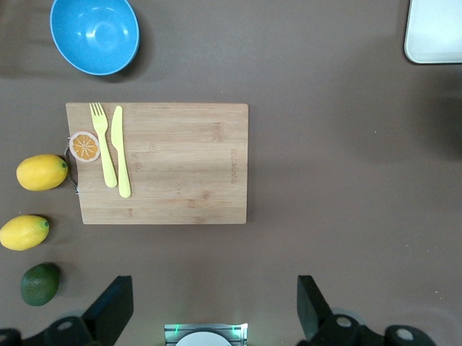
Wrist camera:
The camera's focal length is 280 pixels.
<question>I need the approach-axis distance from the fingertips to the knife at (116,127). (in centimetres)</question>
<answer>35.6 centimetres in the pointing direction.</answer>
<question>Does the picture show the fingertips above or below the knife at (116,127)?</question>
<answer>The fingertips appear below the knife at (116,127) in the picture.</answer>
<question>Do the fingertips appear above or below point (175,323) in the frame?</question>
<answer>In the frame, the fingertips are above point (175,323).</answer>
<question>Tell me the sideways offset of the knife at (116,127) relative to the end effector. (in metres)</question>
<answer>Looks like 0.203 metres left.</answer>
